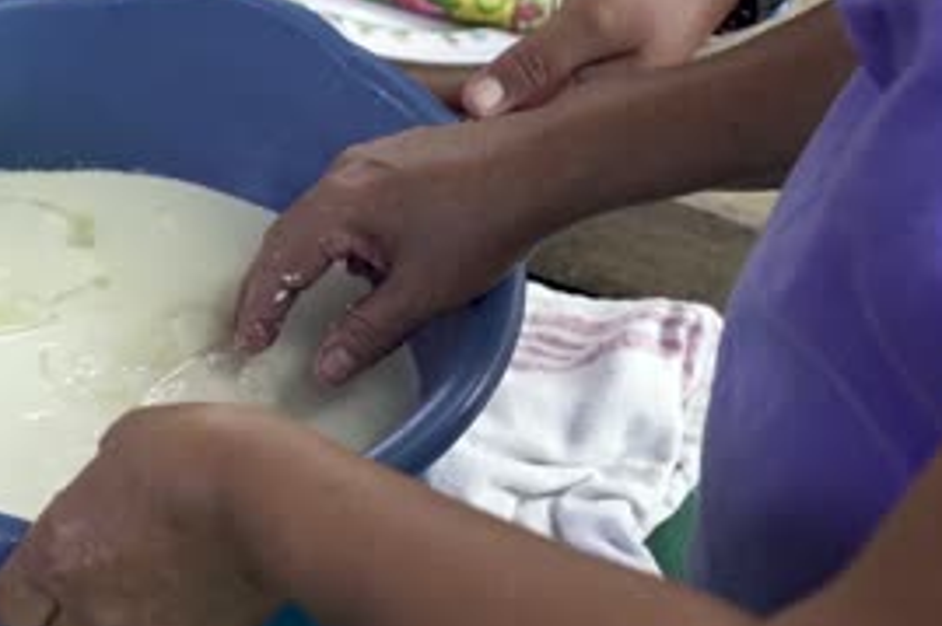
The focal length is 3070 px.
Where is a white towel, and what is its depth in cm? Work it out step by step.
Location: (593, 424)
Edge pixels: (513, 519), (688, 306)
Apparent span = √((688 - 513)² + (519 - 306)²) = 276 px
Actual span ≈ 12.5 cm
Depth = focal length × actual span / apparent span = 3070 × 12.5 / 276 = 139.0 cm
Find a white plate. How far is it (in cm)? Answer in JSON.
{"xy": [355, 12], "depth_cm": 159.0}
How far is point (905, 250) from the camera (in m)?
0.99
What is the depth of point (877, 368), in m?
1.01
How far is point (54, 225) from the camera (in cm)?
145.5
